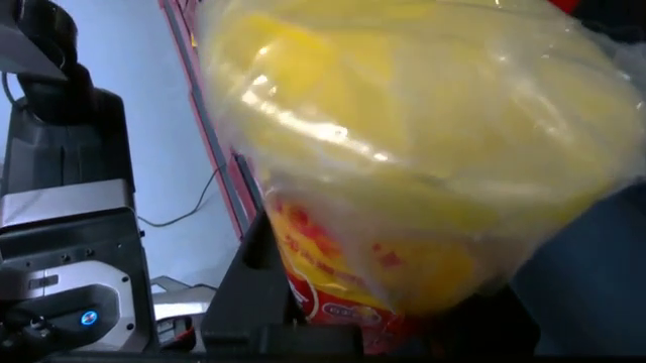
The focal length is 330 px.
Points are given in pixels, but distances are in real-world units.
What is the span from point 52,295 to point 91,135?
28.4cm

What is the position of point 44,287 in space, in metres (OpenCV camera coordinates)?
(-0.426, 0.165, 0.503)

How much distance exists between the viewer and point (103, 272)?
53.1 centimetres

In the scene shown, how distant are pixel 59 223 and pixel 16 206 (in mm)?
62

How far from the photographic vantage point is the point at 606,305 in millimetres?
250

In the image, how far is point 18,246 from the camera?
512 mm

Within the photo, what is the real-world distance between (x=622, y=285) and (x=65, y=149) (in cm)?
78.0

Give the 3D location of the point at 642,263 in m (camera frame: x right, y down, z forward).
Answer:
(0.270, 0.070, 0.274)

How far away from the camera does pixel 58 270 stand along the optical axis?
1.692 feet

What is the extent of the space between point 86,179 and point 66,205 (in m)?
0.053

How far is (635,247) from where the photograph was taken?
283 millimetres

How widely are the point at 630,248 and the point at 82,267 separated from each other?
0.702 meters

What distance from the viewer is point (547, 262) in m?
0.265

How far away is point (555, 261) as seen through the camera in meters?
0.267

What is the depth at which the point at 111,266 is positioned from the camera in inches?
21.26

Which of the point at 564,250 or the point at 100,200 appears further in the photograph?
the point at 100,200

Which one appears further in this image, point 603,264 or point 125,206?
point 125,206

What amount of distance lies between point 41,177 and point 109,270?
19.6cm

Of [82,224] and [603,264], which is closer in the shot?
[603,264]

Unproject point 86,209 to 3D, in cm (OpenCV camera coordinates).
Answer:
(-39.5, 4.8, 54.9)

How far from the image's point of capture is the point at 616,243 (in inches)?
11.16
